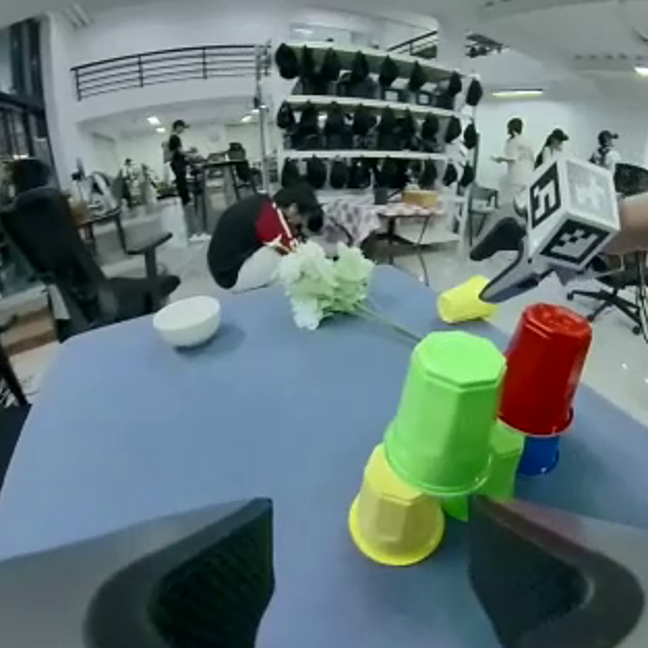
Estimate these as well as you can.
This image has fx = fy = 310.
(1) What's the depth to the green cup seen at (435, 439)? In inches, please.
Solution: Approximately 6.3 in.
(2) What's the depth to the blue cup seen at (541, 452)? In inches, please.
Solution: Approximately 9.9 in.
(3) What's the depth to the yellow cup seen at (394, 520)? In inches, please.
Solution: Approximately 7.2 in.
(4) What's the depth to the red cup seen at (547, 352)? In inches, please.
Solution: Approximately 7.5 in.
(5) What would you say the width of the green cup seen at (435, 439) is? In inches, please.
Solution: Approximately 2.0 in.
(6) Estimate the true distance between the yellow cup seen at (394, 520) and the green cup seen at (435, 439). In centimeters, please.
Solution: Approximately 6.6 cm.
